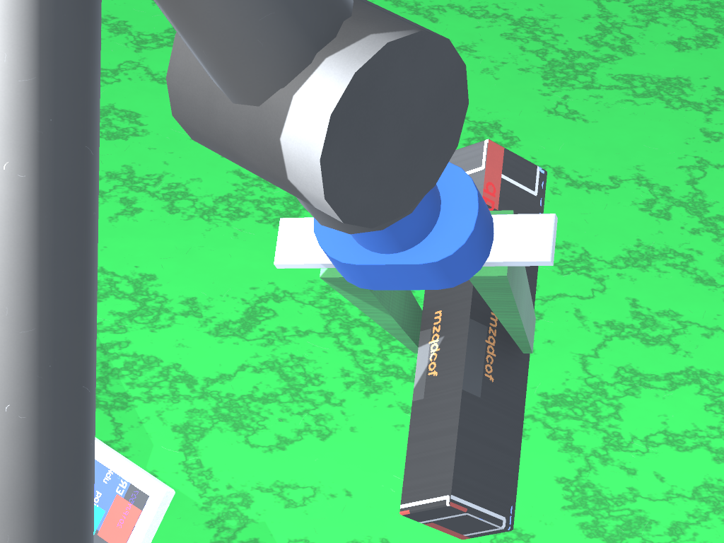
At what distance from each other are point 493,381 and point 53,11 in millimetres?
388

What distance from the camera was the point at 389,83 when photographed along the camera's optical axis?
979mm

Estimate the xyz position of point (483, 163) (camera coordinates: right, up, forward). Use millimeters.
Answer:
(61, 54, 1259)

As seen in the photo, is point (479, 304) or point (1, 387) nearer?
point (1, 387)

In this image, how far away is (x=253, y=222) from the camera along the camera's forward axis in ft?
11.52

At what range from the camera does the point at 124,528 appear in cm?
140.7

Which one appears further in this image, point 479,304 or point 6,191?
point 479,304

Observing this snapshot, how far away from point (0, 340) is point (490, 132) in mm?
2868

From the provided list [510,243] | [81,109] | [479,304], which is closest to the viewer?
[81,109]

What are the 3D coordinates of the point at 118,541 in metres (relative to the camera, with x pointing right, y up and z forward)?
(-0.136, -0.151, 1.408)

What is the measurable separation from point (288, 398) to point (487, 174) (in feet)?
6.16

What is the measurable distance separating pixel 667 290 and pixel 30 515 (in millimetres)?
2472

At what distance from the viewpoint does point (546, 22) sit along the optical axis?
420.3cm

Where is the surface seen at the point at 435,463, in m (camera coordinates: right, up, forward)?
(0.035, -0.092, 1.206)

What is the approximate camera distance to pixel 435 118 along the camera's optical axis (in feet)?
3.31

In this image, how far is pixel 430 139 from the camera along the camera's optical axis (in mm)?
1012

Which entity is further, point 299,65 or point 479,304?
point 479,304

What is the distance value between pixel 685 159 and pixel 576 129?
0.18 metres

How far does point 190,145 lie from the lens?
12.147 feet

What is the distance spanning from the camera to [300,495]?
9.626 feet

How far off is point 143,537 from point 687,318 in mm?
2049

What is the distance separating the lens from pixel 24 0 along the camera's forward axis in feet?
2.98

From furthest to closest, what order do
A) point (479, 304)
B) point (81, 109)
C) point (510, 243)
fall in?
point (479, 304), point (510, 243), point (81, 109)
